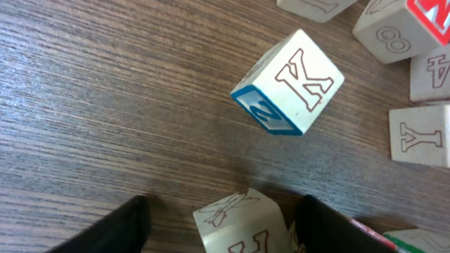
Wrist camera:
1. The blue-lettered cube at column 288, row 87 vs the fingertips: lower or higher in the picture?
higher
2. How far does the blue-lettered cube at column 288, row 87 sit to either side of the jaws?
right by 2.5 cm
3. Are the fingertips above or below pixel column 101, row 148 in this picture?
below
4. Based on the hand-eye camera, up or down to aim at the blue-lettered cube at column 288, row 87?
up
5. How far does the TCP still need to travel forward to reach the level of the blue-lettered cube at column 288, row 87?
1.3 cm
